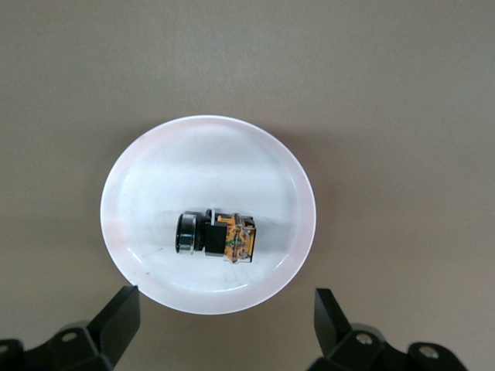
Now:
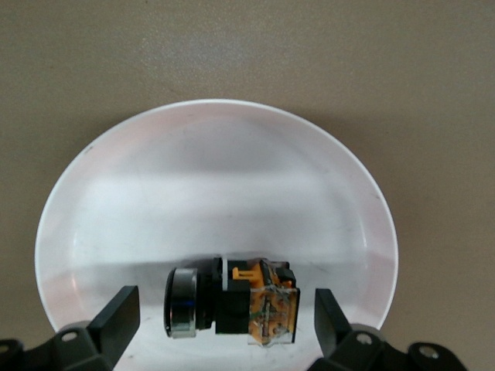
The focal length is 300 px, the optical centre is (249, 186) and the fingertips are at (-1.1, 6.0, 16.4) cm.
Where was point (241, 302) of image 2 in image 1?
[221, 233]
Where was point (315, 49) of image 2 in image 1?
[278, 90]
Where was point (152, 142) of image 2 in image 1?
[176, 138]
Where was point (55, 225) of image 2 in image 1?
[114, 182]
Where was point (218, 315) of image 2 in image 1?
[207, 241]
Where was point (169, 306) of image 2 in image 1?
[179, 233]
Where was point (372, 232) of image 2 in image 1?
[303, 204]
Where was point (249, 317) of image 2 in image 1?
[225, 243]
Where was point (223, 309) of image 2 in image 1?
[210, 238]
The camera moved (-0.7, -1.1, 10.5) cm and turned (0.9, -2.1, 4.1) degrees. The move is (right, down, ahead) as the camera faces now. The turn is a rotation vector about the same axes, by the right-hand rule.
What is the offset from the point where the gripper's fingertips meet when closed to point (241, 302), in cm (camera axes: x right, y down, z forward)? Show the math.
Match in image 1: (221, 233)
Lens distortion: small
Corrected for the turn = (221, 233) rotated by (-0.9, 2.1, -4.1) degrees = (236, 239)
Shift in y = 239 - 302 = -63 px
Pixels from centre = 239 - 186 = 53 px
Depth = (focal length × move down - pixels from centre × move ahead) / shift = (300 × (-1.1) - 53 × 10.5) / (-63) = (-330 - 556.5) / (-63) = -886.5 / (-63) = 14.1 cm
Right of the camera = (x - centre x) × depth / focal length = (241 - 249) × 14.1 / 300 = -0.4 cm
Down from the camera = (y - centre y) × depth / focal length = (302 - 186) × 14.1 / 300 = 5.5 cm
Offset = (right, down, depth) - fingertips = (-0.4, 5.5, 14.1) - (-1.1, 6.0, 16.4) = (0.7, -0.5, -2.3) cm
Between the fingers? yes
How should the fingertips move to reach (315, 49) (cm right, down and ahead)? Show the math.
Match in image 1: (278, 90)
Lens distortion: small
Corrected for the turn = (278, 90) rotated by (-0.9, 2.1, -4.1) degrees = (282, 93)
Shift in y = 93 - 49 = 44 px
Pixels from centre = 93 - 186 = -93 px
Depth = (focal length × move down - pixels from centre × move ahead) / shift = (300 × (-1.1) - (-93) × 10.5) / 44 = (-330 - (-976.5)) / 44 = 646.5 / 44 = 14.7 cm
Right of the camera = (x - centre x) × depth / focal length = (315 - 249) × 14.7 / 300 = 3.2 cm
Down from the camera = (y - centre y) × depth / focal length = (49 - 186) × 14.7 / 300 = -6.7 cm
Offset = (right, down, depth) - fingertips = (3.2, -6.7, 14.7) - (-1.1, 6.0, 16.4) = (4.3, -12.7, -1.7) cm
Between the fingers? no
